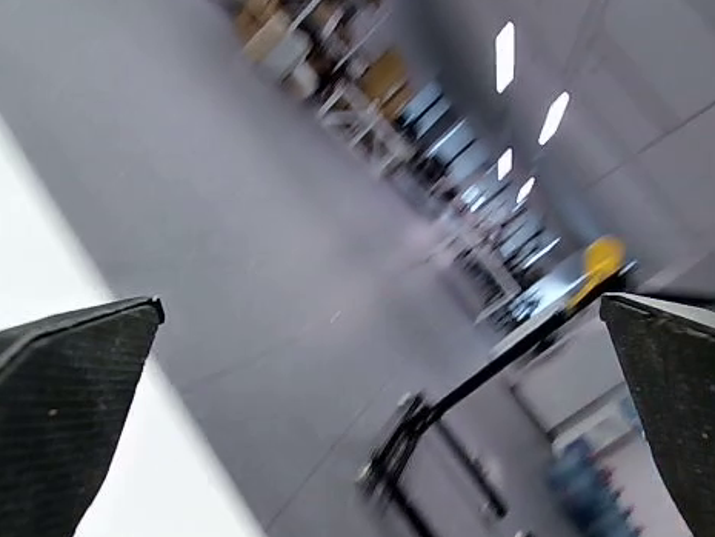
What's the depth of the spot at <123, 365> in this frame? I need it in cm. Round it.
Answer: It's roughly 9 cm from the lens.
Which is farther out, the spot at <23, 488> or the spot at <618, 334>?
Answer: The spot at <618, 334>, I'd say.
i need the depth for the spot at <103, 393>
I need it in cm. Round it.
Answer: Somewhere near 8 cm.
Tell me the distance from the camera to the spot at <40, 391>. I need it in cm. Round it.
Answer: Roughly 7 cm.
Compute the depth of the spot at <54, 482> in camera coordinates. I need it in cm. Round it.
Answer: Roughly 7 cm from the viewpoint.
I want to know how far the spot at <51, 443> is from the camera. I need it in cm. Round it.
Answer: I'd say 7 cm.
